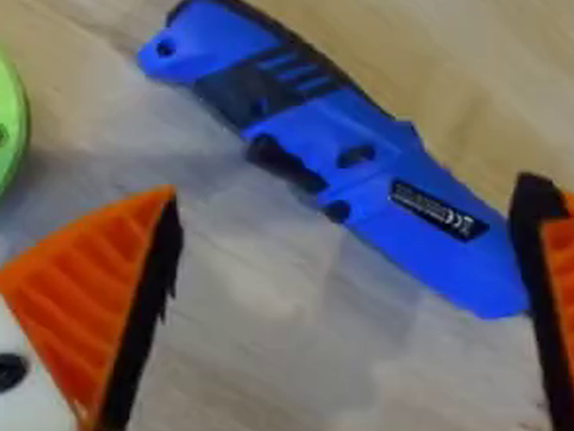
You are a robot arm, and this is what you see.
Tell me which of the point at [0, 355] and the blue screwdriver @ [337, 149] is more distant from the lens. The blue screwdriver @ [337, 149] sits farther back.
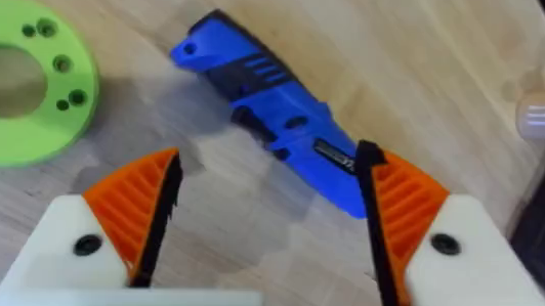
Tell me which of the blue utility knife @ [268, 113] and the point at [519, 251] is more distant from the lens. The point at [519, 251] sits farther back.
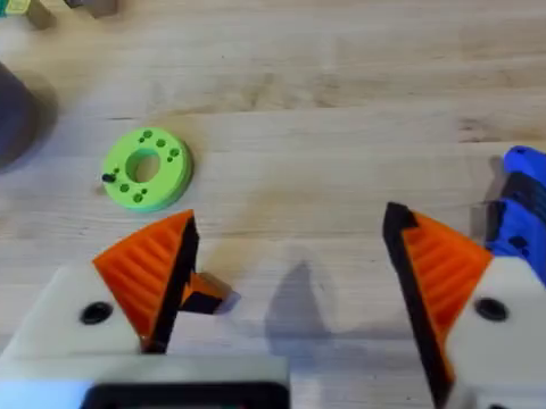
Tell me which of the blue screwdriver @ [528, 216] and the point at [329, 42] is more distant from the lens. The point at [329, 42] sits farther back.
